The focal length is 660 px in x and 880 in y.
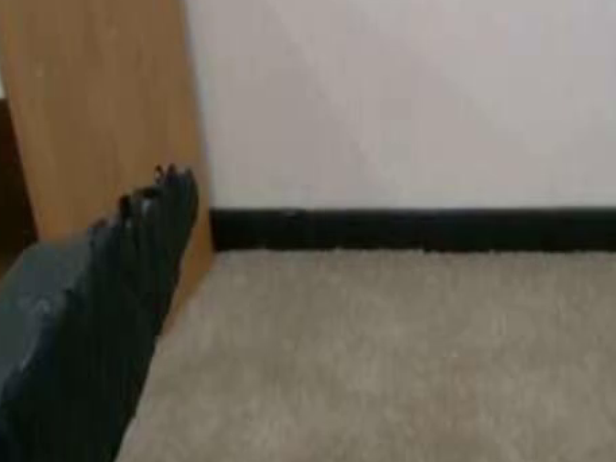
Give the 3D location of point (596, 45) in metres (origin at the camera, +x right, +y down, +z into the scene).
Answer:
(0.364, -0.176, 0.773)

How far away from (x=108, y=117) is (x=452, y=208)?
44.6 cm

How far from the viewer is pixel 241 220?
3.221 ft

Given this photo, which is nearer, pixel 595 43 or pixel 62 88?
pixel 62 88

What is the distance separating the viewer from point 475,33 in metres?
0.814

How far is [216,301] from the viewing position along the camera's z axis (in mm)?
904

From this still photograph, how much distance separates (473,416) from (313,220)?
0.369m

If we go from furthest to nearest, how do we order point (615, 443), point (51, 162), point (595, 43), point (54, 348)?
1. point (595, 43)
2. point (51, 162)
3. point (615, 443)
4. point (54, 348)

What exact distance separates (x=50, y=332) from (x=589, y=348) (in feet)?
2.350

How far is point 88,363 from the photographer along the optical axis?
9.4cm

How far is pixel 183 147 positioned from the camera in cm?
91.3

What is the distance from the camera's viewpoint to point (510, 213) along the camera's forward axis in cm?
86.6

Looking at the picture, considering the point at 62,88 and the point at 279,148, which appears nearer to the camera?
the point at 62,88

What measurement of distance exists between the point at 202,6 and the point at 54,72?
0.921 ft

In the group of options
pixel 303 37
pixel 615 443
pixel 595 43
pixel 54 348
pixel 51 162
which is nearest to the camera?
pixel 54 348

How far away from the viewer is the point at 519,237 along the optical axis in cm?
87.1

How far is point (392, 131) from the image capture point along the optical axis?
88.7 cm

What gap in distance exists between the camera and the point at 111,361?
99mm

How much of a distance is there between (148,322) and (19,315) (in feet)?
0.078

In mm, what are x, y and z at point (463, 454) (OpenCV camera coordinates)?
(150, 162, 620)

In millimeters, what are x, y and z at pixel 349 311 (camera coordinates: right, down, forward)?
(56, 77, 834)

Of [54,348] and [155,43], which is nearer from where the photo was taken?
[54,348]

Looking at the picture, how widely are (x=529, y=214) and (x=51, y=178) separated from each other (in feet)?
1.888
